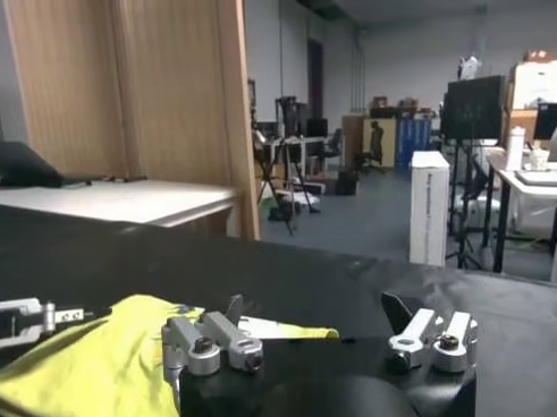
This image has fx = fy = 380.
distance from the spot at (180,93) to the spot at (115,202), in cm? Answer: 72.3 centimetres
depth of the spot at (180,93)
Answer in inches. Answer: 69.7 inches
